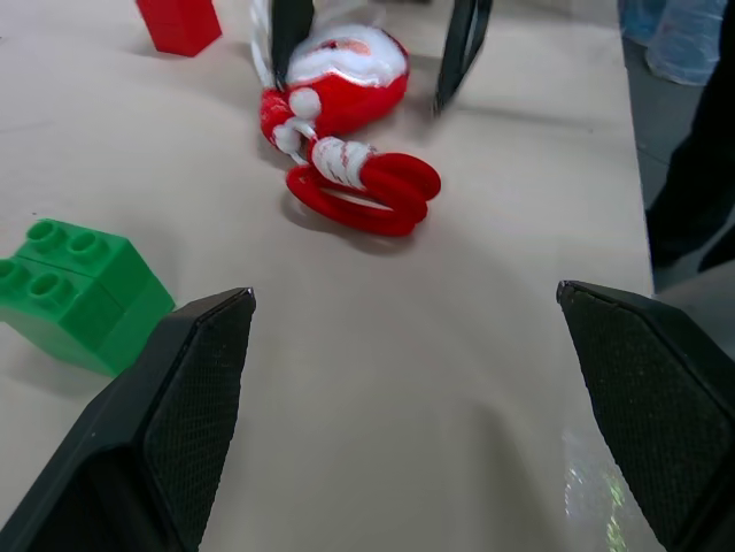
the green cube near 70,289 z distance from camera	12.3 centimeters
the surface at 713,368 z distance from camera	6.3 centimeters
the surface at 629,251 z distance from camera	16.4 centimeters
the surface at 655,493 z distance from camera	6.8 centimeters
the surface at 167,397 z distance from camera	6.2 centimeters
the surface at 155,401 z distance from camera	6.1 centimeters
